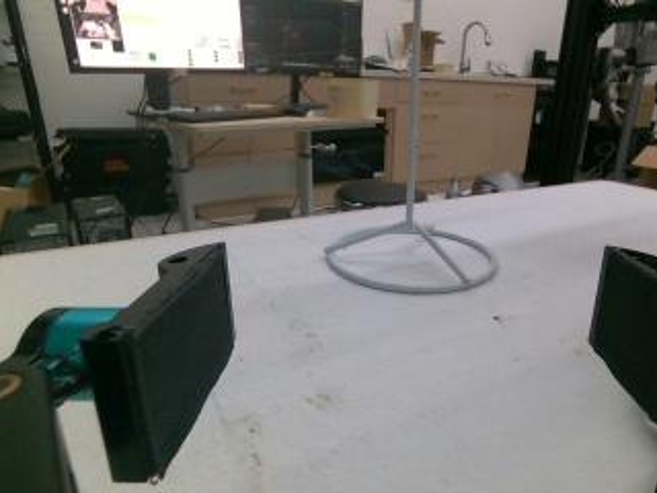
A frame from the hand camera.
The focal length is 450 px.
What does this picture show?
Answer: A robot gripper's two black jaws are over a white tabletop holding a thin grey stand, with computer monitors, a desk and wooden cabinets in the room behind.
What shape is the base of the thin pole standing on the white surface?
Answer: A round ring
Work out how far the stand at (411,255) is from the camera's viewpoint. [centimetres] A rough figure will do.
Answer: 37 centimetres, roughly.
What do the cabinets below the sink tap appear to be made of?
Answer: Light wood or wood-look board
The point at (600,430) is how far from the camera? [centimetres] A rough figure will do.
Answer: Approximately 18 centimetres.
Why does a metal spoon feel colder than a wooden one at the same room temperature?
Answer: Metal conducts heat away from your hand faster than wood does.
